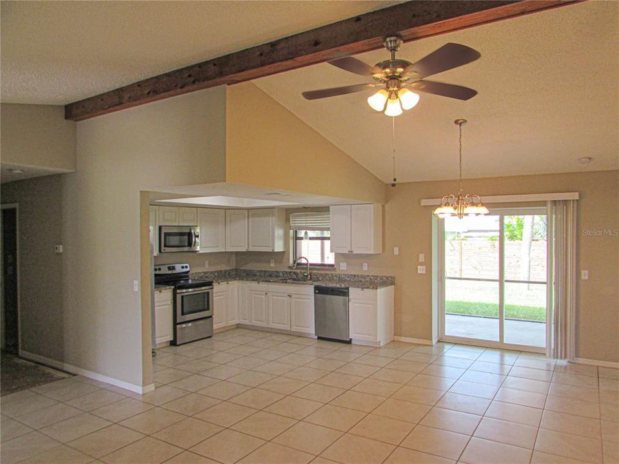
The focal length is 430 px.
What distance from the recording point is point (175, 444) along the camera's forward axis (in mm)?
3332

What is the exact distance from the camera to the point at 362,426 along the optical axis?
11.9 ft

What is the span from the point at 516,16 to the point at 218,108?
2.23m

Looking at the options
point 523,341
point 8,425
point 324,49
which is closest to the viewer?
point 324,49

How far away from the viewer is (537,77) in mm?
3383

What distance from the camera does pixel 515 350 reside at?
19.2 ft

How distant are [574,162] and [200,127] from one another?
4.20 m

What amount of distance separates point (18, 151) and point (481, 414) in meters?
5.08

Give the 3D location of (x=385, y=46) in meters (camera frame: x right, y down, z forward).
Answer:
(0.47, -1.14, 2.64)

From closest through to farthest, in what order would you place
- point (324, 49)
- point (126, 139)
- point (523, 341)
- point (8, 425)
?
point (324, 49) < point (8, 425) < point (126, 139) < point (523, 341)

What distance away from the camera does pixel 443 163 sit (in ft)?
17.8

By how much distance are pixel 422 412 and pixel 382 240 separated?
10.0 feet

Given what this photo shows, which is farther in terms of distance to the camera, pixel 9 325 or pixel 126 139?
pixel 9 325

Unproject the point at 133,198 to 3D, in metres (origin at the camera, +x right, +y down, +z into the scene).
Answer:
(-1.76, -0.33, 4.34)

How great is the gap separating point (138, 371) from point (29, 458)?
51.6 inches

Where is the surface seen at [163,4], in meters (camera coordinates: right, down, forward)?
(-0.78, -1.22, 2.32)

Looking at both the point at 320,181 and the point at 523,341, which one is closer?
the point at 320,181

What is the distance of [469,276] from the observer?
6227mm

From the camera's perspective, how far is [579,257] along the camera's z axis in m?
5.25

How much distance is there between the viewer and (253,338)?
6656mm

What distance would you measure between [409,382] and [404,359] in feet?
2.72

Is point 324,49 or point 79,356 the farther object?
point 79,356

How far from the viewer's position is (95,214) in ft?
15.4
